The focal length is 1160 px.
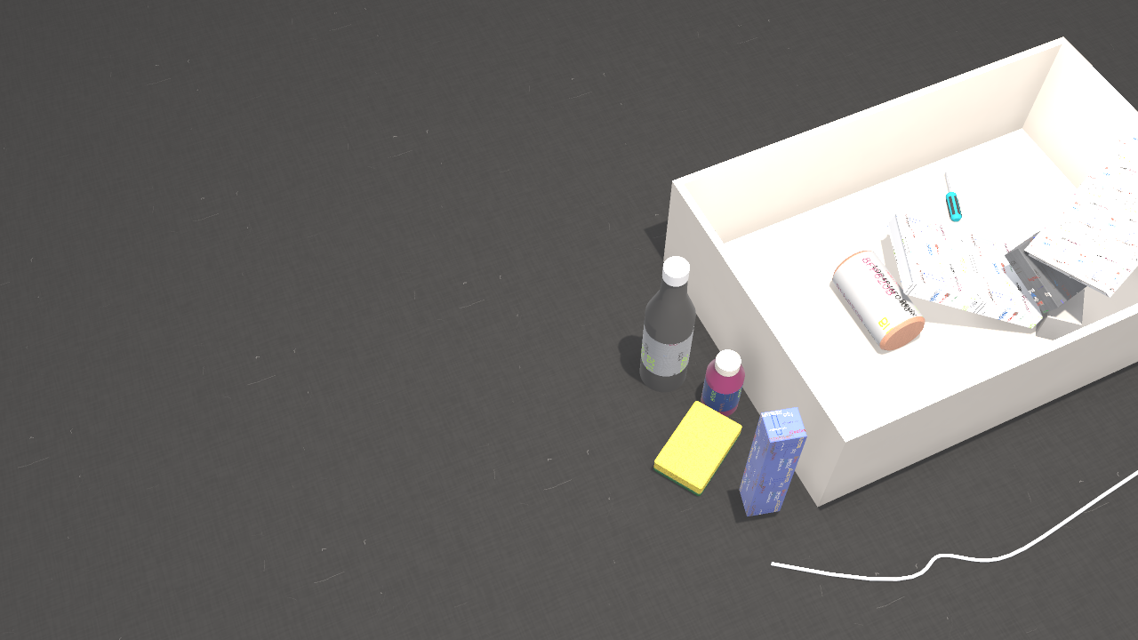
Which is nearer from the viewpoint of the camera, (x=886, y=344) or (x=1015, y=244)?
(x=886, y=344)

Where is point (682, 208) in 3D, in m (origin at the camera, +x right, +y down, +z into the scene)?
(0.141, -0.139, 1.441)

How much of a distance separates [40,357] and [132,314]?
0.126 metres

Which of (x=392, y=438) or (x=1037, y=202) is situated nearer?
(x=392, y=438)

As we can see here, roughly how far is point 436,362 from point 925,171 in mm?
754

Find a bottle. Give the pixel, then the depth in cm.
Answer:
(724,383), 138.7 cm

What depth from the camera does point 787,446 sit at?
1.229 m

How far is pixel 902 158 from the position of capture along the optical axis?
1.624 metres

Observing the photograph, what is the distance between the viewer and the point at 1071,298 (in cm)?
148.4

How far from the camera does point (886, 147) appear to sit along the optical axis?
158.0 cm

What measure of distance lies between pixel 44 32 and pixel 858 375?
135.5cm

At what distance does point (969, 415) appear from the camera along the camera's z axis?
4.458 feet

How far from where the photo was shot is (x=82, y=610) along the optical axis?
1317 millimetres

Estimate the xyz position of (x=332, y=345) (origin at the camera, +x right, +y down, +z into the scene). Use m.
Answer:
(-0.309, 0.033, 1.509)

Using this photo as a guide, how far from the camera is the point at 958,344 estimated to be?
59.17 inches

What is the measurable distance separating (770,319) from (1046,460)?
40.4 centimetres

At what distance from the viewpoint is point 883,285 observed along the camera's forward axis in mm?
1474

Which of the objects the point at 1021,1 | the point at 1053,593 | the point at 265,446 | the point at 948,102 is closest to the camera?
the point at 1053,593
